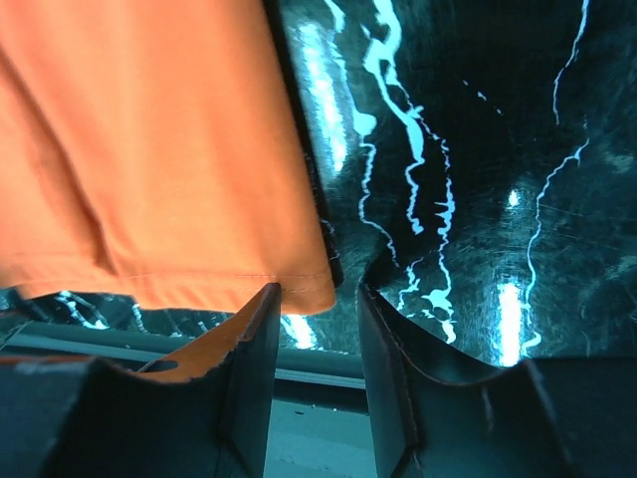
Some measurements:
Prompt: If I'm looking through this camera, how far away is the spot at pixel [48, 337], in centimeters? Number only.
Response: 29.9

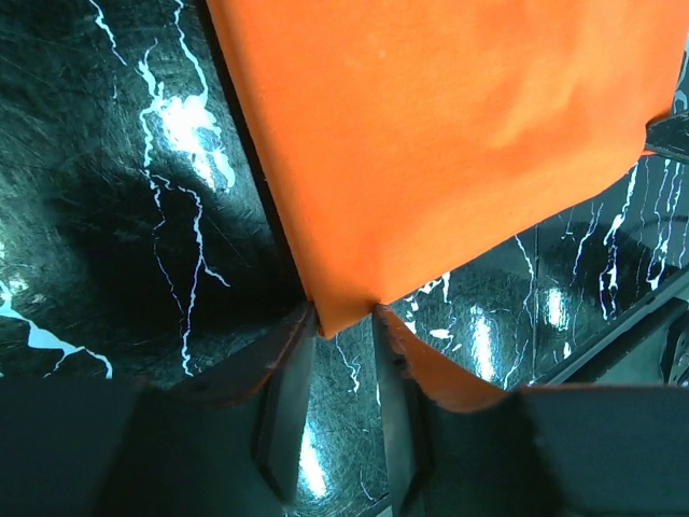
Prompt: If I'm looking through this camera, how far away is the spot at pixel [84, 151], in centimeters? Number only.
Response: 10.3

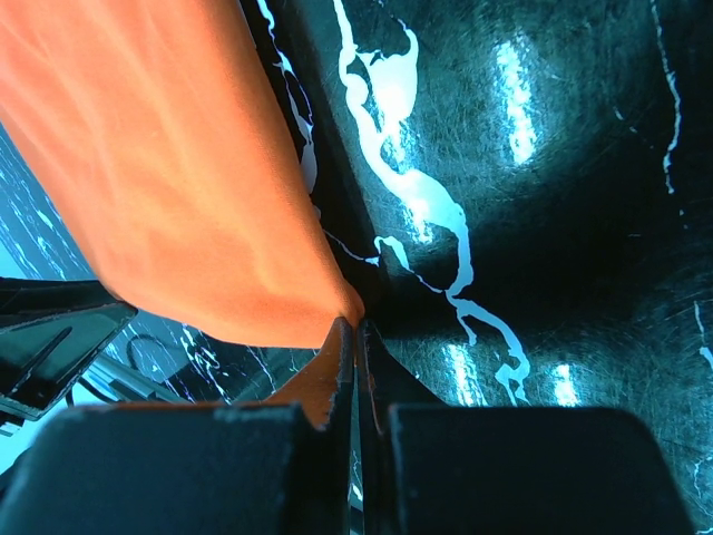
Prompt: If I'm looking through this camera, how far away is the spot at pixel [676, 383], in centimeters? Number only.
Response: 9.1

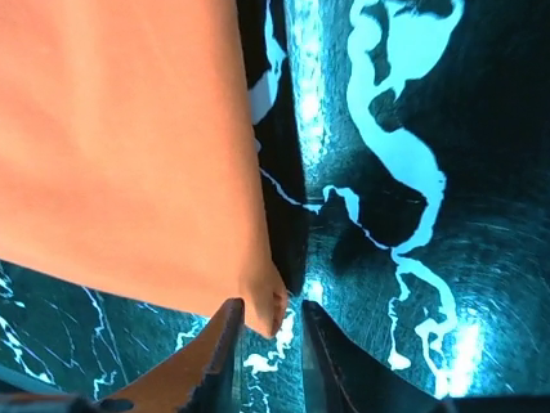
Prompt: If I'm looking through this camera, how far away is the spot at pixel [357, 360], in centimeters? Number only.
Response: 9.5

